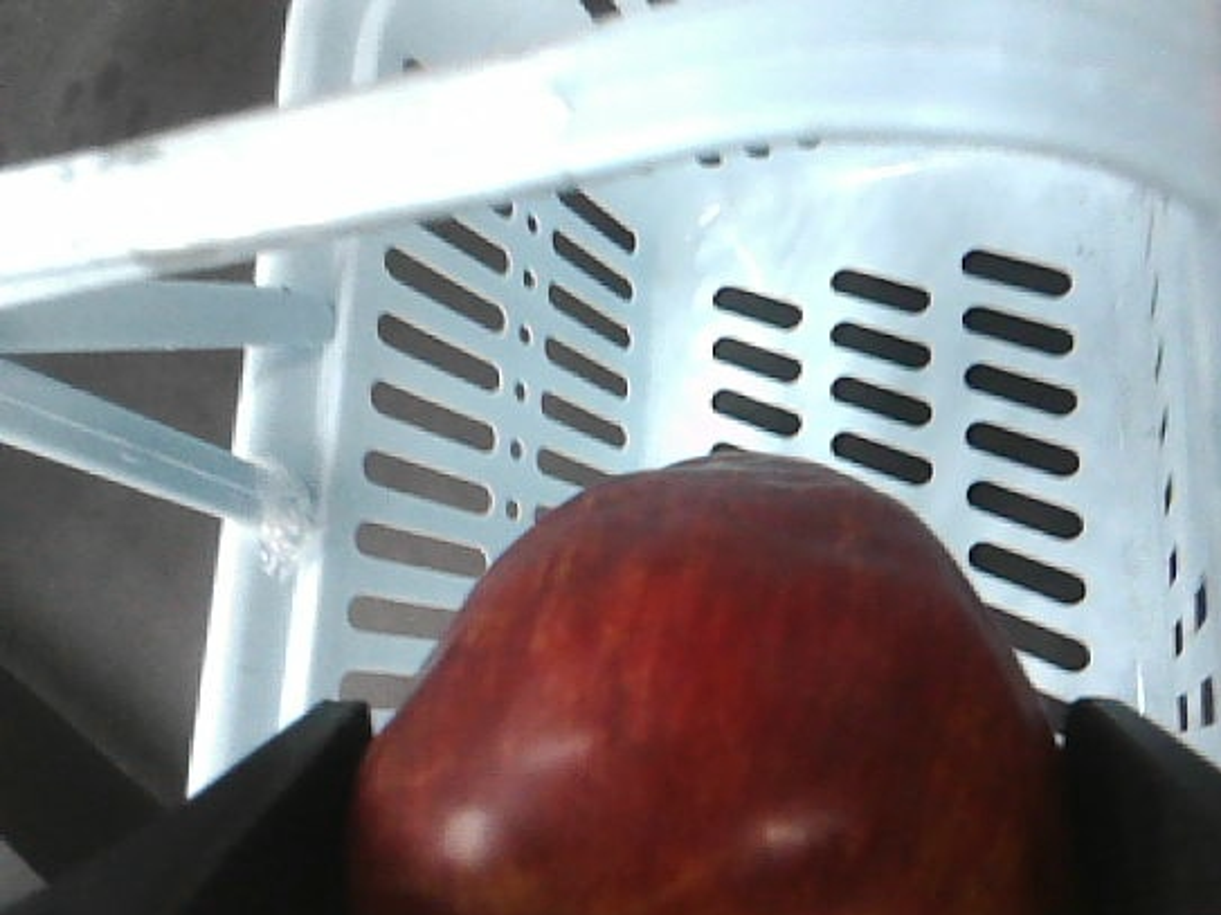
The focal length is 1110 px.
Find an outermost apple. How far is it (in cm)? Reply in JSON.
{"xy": [711, 792], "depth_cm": 8.9}
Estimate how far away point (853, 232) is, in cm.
36.8
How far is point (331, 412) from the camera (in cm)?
24.2
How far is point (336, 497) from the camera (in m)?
0.24
